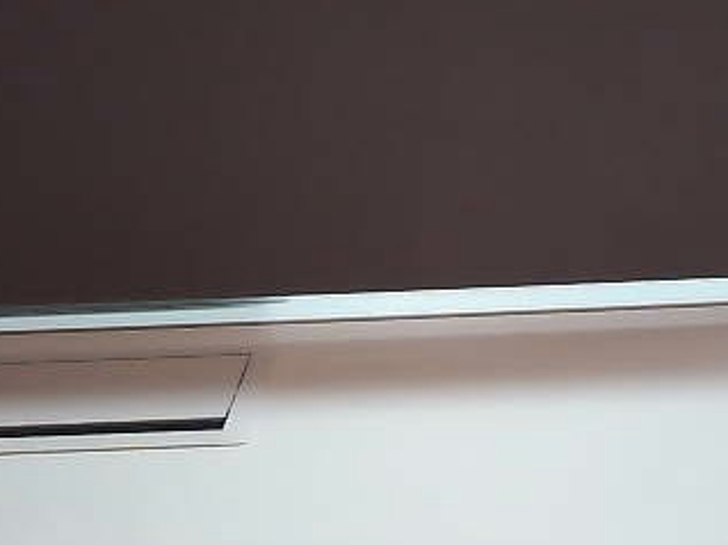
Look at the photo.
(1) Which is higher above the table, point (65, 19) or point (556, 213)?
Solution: Point (65, 19).
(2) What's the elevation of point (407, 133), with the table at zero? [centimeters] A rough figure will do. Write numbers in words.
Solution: Twelve centimetres.
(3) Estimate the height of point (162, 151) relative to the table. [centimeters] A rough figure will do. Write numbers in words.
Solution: Twelve centimetres.
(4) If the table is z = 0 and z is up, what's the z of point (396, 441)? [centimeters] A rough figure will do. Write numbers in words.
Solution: Zero centimetres.
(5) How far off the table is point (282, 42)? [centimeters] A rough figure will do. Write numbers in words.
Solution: Seventeen centimetres.
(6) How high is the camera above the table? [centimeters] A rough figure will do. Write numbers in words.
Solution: Twenty-four centimetres.
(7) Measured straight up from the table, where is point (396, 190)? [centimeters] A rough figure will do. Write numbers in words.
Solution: Nine centimetres.
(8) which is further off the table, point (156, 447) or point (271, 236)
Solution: Point (271, 236).
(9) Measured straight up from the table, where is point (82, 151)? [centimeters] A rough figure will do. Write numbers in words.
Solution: Twelve centimetres.
